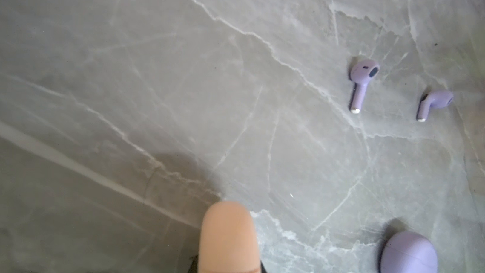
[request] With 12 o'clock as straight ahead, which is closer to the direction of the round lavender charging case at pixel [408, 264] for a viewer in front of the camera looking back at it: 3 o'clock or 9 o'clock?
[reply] 9 o'clock.
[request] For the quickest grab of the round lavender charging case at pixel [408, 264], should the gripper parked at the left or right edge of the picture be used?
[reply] Right.
